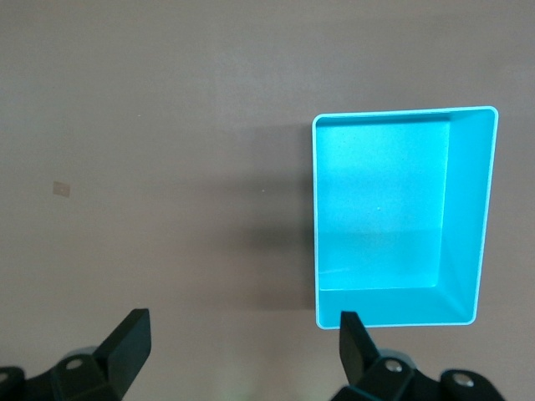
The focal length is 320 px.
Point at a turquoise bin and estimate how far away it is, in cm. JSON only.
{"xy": [402, 177], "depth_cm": 53.8}
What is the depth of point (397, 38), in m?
0.490
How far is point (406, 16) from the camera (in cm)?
48.3
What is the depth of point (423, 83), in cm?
50.4
